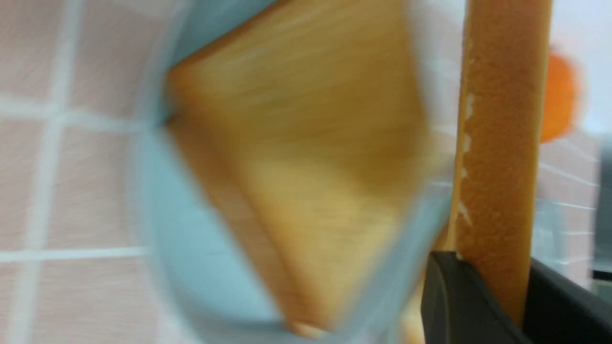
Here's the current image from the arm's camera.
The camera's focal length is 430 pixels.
Which one is farther, camera-wise: the spot at (241,254) or the spot at (113,264)? Answer in JSON.
Answer:
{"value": "spot at (241,254)"}
Which one is farther, camera-wise: the spot at (152,287) or the spot at (435,32)? Answer in JSON.
Answer:
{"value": "spot at (435,32)"}
Which one is farther, camera-wise: the spot at (527,302) or the spot at (201,273)? Answer in JSON.
Answer:
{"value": "spot at (201,273)"}
Estimate how far from the lens the spot at (504,255) is. (in centimetres) Answer in JSON.
Answer:
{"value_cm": 9.0}
The spot at (241,254) and the spot at (201,273): distance? (in centimetres) Answer in JSON.
Answer:
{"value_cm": 1.9}
